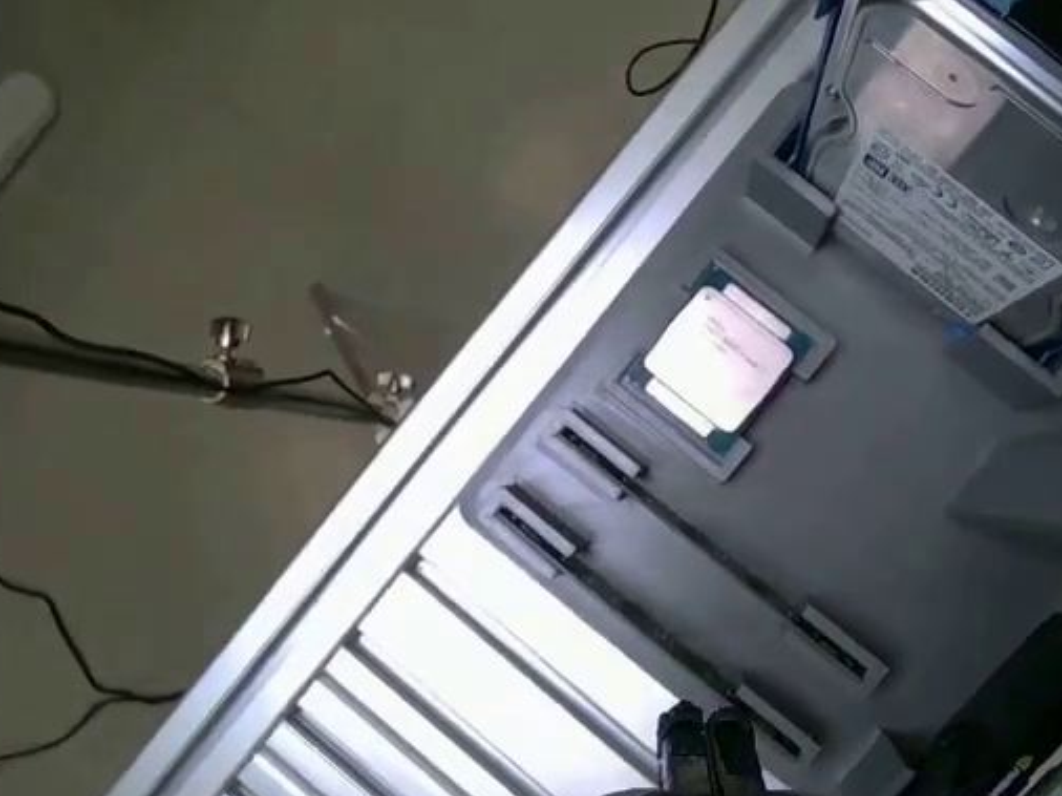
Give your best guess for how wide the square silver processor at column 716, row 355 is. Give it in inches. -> 1.7 in
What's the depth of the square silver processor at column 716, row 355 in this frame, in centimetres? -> 29.2 cm
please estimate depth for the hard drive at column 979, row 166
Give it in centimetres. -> 19.3 cm
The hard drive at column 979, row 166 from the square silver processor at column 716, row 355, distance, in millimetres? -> 116 mm
